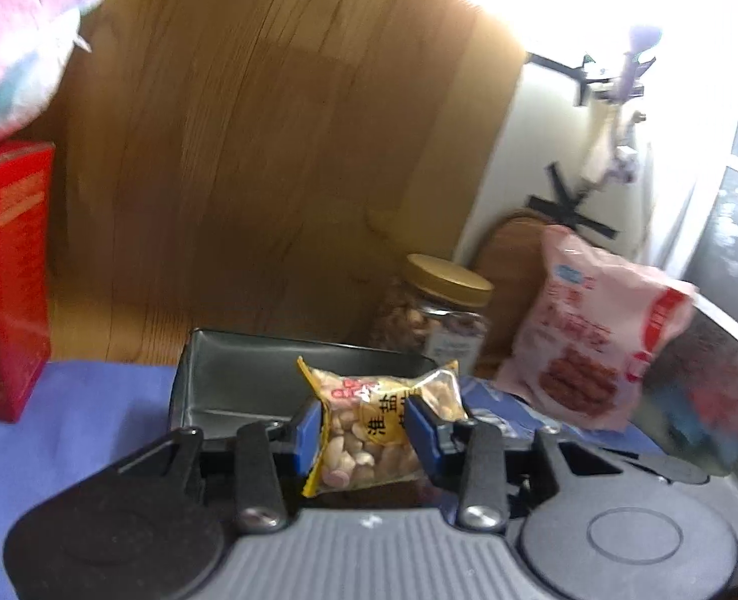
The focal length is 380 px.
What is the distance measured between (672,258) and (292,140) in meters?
0.678

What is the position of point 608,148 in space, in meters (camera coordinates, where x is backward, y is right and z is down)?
(-0.373, 0.299, -0.194)

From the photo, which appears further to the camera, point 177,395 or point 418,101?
point 418,101

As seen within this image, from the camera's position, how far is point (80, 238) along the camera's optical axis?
0.893ft

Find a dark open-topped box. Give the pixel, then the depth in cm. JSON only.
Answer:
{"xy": [261, 375], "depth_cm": 27.8}

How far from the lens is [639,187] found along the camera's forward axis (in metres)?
0.486

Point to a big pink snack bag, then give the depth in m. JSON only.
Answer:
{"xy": [598, 355], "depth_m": 0.397}

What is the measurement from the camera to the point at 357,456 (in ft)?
0.454

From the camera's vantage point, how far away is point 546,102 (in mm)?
366

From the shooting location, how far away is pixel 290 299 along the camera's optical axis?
386 millimetres

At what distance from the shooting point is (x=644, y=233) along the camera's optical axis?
0.544 meters

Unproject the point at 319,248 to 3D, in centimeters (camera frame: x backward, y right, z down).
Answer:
(-36.8, -4.9, -5.1)

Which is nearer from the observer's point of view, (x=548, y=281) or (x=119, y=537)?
(x=119, y=537)

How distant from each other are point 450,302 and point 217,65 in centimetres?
29.6

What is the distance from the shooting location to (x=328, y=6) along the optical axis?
0.243 metres

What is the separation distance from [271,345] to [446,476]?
0.703 feet

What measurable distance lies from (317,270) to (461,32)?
285mm

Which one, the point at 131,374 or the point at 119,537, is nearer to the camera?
the point at 119,537

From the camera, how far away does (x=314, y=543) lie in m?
0.053

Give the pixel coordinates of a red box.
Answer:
[0, 284]
